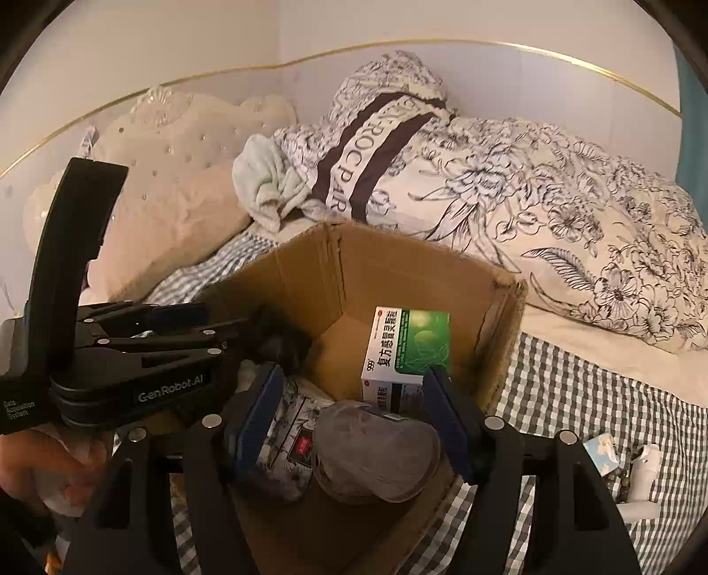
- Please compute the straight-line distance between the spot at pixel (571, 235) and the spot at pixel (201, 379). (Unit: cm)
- Approximately 46.5 cm.
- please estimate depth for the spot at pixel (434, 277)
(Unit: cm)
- It's roughly 26.1 cm from the lens.
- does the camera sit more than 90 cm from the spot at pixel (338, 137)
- Nope.
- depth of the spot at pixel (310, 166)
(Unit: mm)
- Approximately 492 mm.
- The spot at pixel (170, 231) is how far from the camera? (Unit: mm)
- Around 486 mm.
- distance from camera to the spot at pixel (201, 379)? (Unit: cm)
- 10.1 cm.
